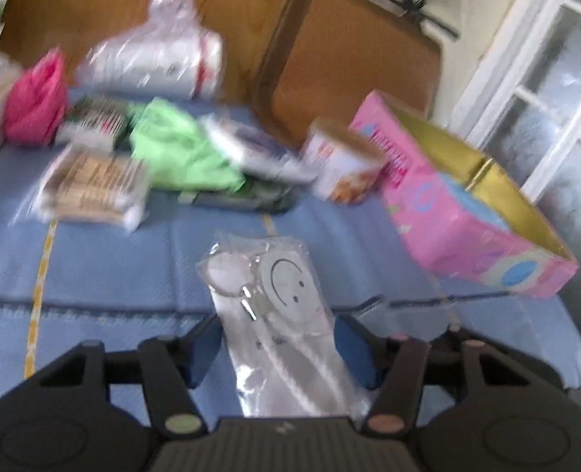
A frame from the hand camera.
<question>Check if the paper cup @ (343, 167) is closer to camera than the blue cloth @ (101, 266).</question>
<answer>No</answer>
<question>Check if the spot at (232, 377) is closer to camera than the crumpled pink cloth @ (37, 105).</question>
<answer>Yes</answer>
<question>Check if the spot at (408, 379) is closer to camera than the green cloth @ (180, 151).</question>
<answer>Yes</answer>
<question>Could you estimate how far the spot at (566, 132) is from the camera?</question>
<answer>About 46.4 cm</answer>
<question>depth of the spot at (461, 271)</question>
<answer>About 30.4 cm</answer>
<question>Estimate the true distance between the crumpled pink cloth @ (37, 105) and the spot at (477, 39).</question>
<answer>About 77.9 cm</answer>
